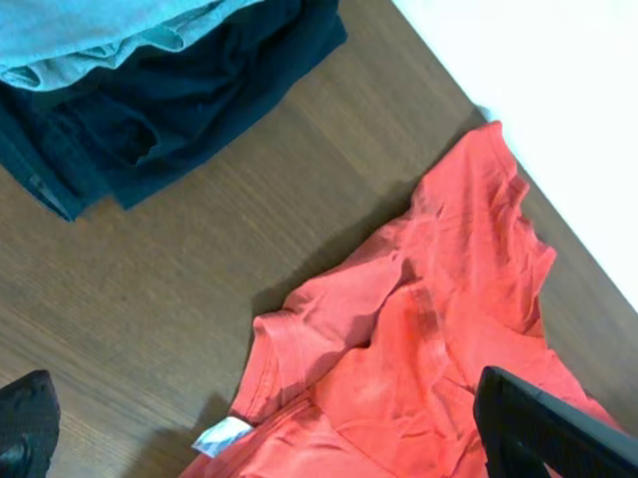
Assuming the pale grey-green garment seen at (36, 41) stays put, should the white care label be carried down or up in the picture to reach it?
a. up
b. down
a
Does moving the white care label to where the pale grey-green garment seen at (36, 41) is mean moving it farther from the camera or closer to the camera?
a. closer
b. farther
a
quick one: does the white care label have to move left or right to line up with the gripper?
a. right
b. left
a
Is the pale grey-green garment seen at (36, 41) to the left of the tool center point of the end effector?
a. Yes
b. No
a
